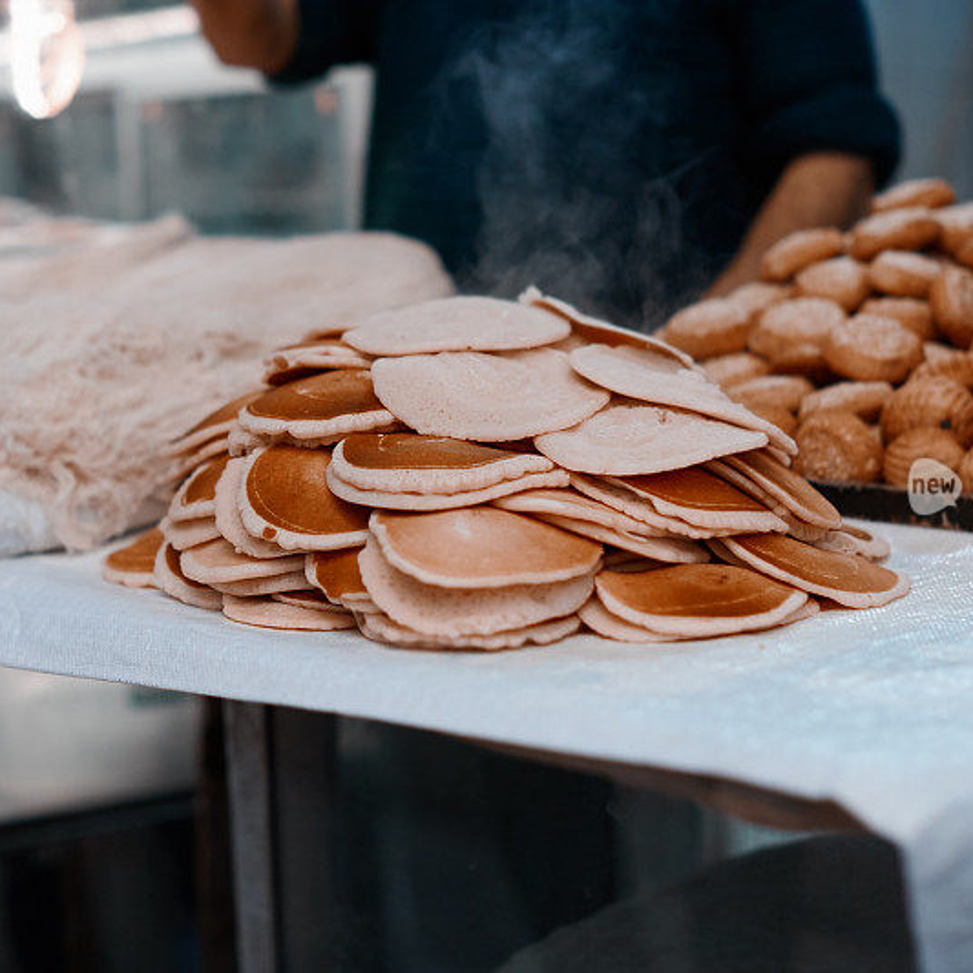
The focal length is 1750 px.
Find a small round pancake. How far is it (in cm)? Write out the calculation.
Pixel: (444, 497)
Edges: (336, 495), (566, 484)
Apparent size = sqrt((566 - 336)^2 + (495 - 484)^2) = 230 px
Actual size: about 9.4 cm
Distance from the camera = focal length * actual size / apparent size = 1750 * 9.4 / 230 = 71.5 cm
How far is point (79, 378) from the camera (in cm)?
96.5
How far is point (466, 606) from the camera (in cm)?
69.7
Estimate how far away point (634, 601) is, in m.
0.708
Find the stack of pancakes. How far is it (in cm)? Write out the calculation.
Pixel: (495, 490)
Edges: (188, 479), (884, 544)
Apparent size = sqrt((884 - 188)^2 + (544 - 479)^2) = 699 px
Actual size: about 29.6 cm
Distance from the camera = focal length * actual size / apparent size = 1750 * 29.6 / 699 = 74.1 cm
